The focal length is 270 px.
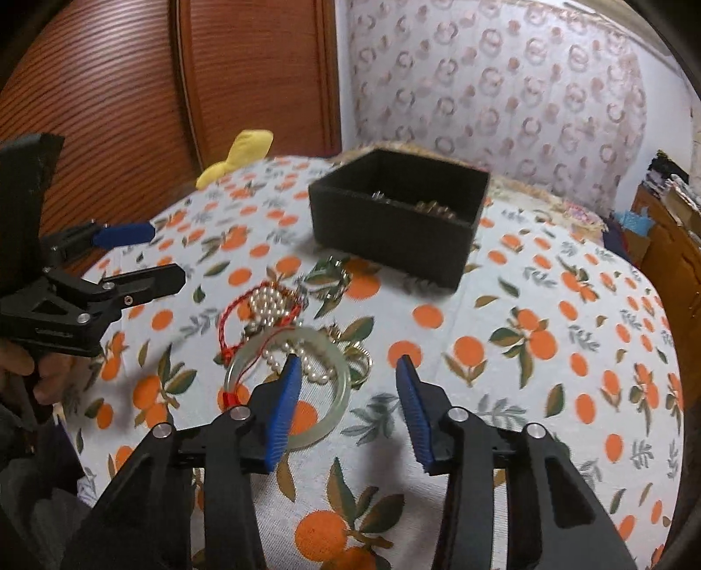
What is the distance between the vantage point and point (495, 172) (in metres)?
1.664

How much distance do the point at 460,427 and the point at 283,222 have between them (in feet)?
0.832

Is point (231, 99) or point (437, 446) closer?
point (437, 446)

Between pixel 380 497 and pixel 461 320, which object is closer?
pixel 380 497

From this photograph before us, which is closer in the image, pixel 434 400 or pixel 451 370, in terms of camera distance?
pixel 434 400

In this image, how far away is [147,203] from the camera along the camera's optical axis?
2.079 ft

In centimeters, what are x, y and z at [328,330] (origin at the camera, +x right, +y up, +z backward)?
(-1.3, -2.2, -17.0)

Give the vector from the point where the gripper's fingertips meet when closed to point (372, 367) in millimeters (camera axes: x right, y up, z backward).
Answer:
(12, -4, -22)

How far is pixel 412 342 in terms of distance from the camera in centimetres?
16.2

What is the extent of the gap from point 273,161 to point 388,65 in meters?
1.906

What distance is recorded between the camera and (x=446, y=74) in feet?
4.414

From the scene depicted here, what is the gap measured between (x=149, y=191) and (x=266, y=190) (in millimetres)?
612

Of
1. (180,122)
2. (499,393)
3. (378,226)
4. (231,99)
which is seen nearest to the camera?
(499,393)

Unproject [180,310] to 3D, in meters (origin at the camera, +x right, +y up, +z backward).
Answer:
(-0.136, -0.011, -0.187)

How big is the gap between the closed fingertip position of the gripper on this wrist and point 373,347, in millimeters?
35

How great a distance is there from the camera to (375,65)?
153.0cm

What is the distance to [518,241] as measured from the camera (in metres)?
0.237

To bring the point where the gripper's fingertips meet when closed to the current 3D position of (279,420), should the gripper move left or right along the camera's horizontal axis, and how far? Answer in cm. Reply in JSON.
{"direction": "left", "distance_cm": 2.3}

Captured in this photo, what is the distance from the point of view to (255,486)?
4.08 inches

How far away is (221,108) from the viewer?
668mm

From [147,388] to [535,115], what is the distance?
2.204 meters

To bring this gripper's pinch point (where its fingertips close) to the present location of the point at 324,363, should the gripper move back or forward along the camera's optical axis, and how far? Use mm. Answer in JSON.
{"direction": "forward", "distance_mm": 24}

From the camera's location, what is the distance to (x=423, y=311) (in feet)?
0.587

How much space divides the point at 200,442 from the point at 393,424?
0.316 feet

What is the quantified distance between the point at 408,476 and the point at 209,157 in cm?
96.4

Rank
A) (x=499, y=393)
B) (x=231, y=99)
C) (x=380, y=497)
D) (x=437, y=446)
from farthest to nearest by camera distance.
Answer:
(x=231, y=99)
(x=499, y=393)
(x=380, y=497)
(x=437, y=446)

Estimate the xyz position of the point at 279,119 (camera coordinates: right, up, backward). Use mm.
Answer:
(-287, 725, -912)
